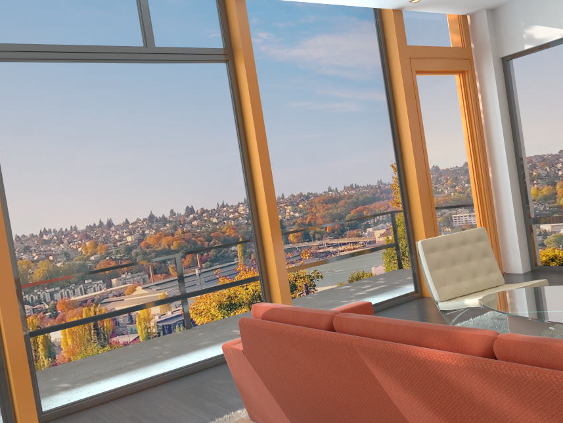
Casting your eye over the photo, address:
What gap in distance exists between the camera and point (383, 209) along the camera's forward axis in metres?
6.25

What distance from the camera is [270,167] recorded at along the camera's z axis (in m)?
5.25

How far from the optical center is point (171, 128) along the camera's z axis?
496 centimetres

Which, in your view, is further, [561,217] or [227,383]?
[561,217]

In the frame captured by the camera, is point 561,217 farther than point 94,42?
Yes

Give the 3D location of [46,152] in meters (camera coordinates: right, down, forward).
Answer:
(-1.75, -0.44, 4.40)

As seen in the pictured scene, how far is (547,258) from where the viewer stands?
6.77 metres

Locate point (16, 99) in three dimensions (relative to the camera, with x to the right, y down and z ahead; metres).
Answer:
(-1.93, -0.81, 4.31)

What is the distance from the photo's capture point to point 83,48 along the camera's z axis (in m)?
4.57

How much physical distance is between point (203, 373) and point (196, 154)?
1842 mm

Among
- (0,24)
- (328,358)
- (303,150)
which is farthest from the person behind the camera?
(303,150)

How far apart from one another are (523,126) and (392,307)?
2705mm

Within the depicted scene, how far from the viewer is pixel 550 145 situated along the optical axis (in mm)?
6543

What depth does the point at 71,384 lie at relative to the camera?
4391mm

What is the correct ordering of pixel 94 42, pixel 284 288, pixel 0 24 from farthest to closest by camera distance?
pixel 284 288
pixel 94 42
pixel 0 24

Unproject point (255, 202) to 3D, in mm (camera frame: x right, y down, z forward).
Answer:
(-239, -78, 5326)

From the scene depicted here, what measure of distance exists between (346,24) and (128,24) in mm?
2374

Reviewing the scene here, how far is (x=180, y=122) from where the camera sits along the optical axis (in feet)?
16.4

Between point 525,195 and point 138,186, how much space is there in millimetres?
4594

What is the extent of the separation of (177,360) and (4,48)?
2.72m

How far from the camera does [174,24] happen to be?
16.5 ft

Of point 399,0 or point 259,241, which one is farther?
point 399,0

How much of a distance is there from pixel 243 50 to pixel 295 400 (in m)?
3.44
